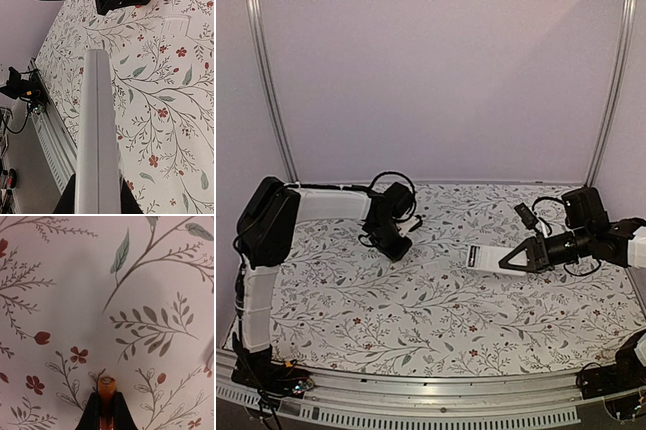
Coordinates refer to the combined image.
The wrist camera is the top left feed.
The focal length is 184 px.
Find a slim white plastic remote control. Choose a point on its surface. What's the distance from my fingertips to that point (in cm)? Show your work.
Where the fingertips would meet: pixel (96, 181), depth ~ 9.3 cm
Slim white plastic remote control: pixel (96, 120), depth ~ 7.8 cm
Ahead = object depth - fingertip depth = 7.8 - 9.3 = -1.5 cm
Right of the fingertips ~ 0.0 cm
Down from the fingertips ~ -3.8 cm
Straight-line distance = sqrt(ahead**2 + right**2 + down**2) = sqrt((-1.5)**2 + 0.0**2 + (-3.8)**2) = 4.1 cm
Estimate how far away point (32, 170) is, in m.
0.542
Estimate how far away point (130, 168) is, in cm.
27.7
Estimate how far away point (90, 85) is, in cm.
9.3
